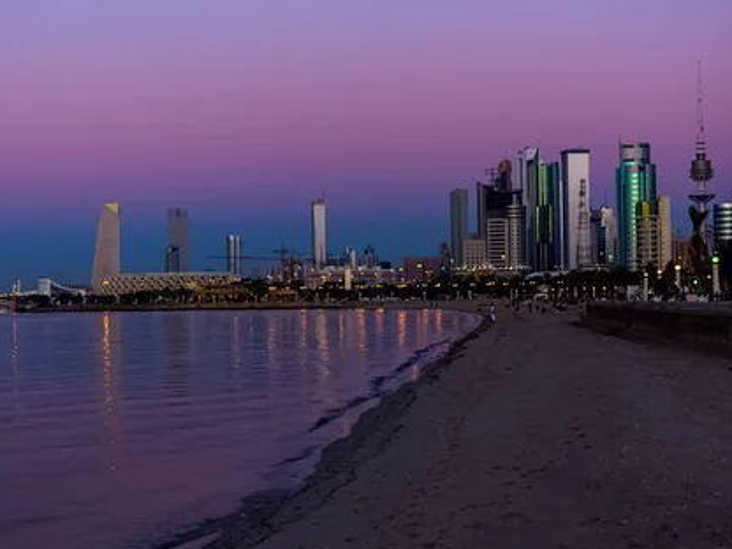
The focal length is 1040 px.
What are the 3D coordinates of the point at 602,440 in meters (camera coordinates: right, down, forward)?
(3.16, 2.22, 13.91)

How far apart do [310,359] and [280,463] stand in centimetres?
2959

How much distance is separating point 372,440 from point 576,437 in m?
3.70

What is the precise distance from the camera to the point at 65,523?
11770 mm

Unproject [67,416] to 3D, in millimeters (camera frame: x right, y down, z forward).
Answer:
(-6688, 3176, 23318)

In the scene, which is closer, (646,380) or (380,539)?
(380,539)

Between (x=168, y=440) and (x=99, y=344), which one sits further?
(x=99, y=344)

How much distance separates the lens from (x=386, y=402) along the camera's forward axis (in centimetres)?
2398

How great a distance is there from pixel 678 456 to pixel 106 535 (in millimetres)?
6481

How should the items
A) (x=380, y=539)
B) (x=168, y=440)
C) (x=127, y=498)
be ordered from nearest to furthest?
(x=380, y=539), (x=127, y=498), (x=168, y=440)

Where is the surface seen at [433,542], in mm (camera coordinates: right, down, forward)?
(558, 2209, 8595)

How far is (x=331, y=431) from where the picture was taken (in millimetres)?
19602

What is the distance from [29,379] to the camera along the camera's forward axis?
3587 centimetres

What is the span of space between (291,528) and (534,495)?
2.41 metres

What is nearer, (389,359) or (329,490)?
(329,490)

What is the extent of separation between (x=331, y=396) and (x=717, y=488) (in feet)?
58.6

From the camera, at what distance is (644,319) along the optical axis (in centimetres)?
5210

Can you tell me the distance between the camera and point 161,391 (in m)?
29.7

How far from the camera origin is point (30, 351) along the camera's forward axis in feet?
195

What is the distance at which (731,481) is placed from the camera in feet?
33.5

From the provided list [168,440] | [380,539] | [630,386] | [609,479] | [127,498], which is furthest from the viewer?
[630,386]

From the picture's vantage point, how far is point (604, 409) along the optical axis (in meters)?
17.9

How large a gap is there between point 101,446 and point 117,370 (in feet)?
72.3
